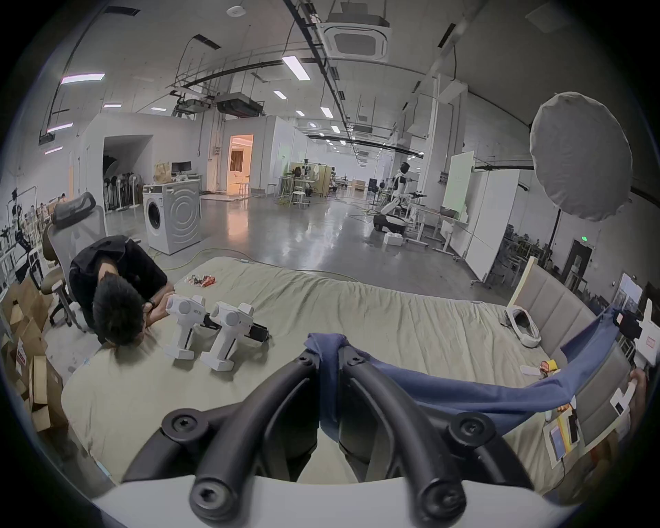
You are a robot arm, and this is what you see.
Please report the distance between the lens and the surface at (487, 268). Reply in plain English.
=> The distance from the camera to the surface at (487, 268) is 2.25 m.
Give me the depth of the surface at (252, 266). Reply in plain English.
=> The surface at (252, 266) has a depth from the camera of 1.01 m.
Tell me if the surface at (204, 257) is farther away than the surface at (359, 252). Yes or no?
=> no
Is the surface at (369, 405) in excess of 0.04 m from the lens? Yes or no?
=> yes
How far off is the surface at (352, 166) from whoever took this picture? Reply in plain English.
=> Judging by eye, the surface at (352, 166) is 6.21 m from the camera.
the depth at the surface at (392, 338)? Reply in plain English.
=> Along the camera's viewing axis, the surface at (392, 338) is 0.67 m out.
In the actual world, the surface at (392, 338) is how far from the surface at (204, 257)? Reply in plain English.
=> Measured in 3D, the distance from the surface at (392, 338) to the surface at (204, 257) is 2.15 m.
